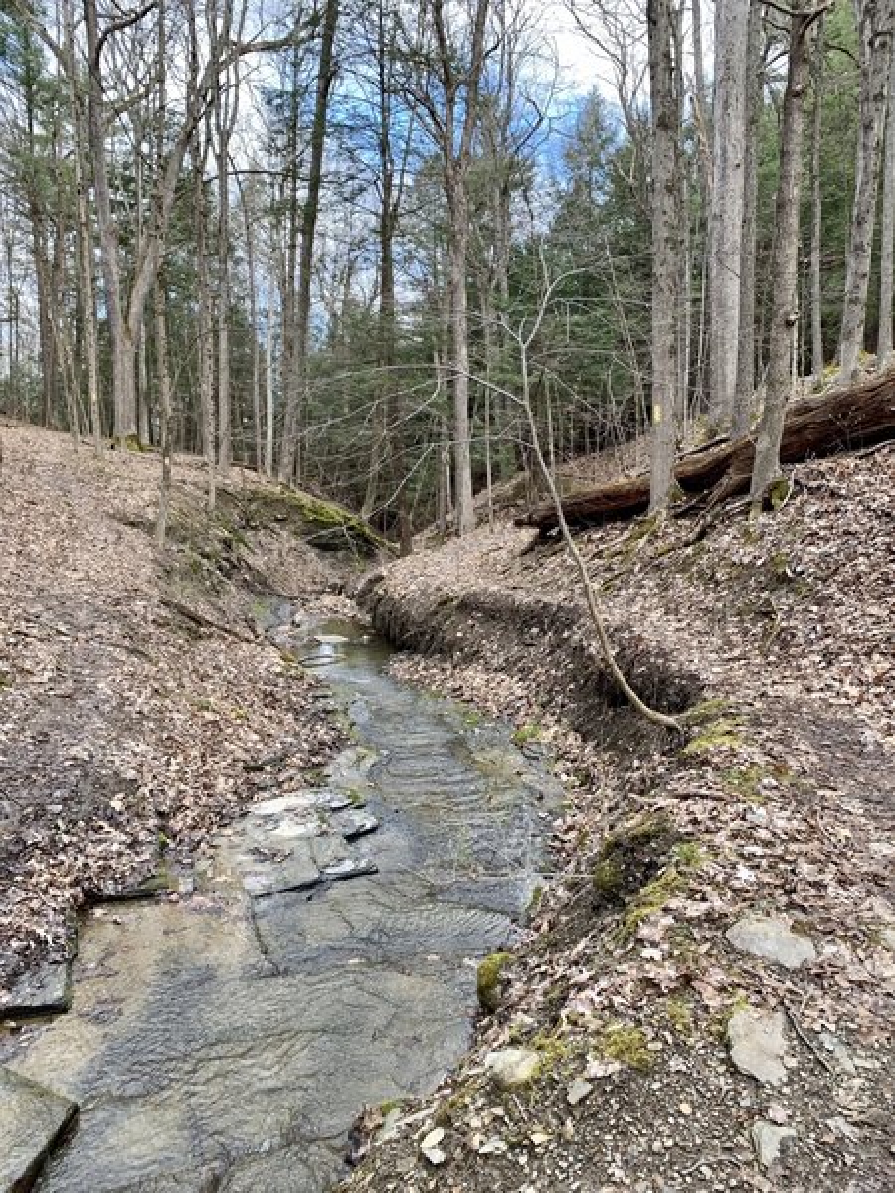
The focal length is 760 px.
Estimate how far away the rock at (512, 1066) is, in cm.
323.4
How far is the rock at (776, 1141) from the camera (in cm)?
270.3
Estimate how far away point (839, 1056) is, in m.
3.002
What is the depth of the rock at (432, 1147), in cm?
307.9
